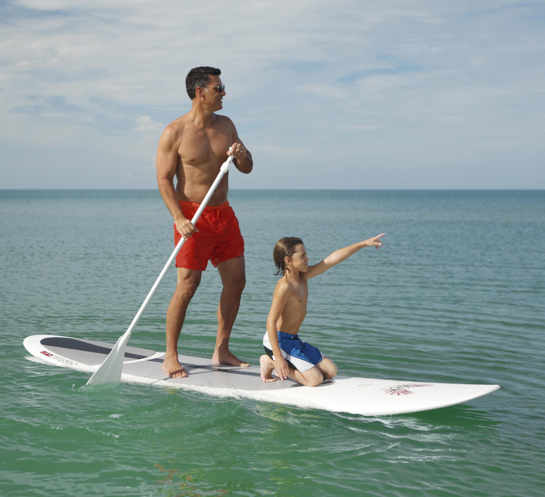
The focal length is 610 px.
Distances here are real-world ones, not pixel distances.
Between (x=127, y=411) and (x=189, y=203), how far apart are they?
6.88 feet

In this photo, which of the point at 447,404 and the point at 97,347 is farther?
the point at 97,347

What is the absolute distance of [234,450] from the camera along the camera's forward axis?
187 inches

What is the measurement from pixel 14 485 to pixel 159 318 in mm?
5942

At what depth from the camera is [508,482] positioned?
4.42m

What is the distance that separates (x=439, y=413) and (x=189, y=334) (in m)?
4.14

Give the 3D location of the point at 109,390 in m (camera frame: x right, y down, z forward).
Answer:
(-1.61, 1.40, 6.04)

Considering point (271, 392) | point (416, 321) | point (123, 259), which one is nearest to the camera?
point (271, 392)

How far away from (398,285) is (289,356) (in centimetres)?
902

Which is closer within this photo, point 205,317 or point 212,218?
point 212,218

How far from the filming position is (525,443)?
513cm

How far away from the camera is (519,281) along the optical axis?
15.6m

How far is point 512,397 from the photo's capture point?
6.37m

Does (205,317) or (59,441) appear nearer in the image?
(59,441)

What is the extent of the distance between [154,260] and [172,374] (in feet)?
44.6

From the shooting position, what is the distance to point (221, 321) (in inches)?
261

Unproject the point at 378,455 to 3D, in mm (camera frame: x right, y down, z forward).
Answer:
(793, 1560, 4754)

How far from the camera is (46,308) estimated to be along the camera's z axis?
10748 millimetres

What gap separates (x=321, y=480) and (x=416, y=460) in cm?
83

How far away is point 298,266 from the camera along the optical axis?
5.67 metres

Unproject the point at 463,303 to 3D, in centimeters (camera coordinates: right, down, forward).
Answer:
(370, 107, 1217)

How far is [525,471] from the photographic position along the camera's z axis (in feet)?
15.1

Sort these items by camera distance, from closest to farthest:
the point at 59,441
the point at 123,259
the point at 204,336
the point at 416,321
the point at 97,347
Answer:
the point at 59,441
the point at 97,347
the point at 204,336
the point at 416,321
the point at 123,259
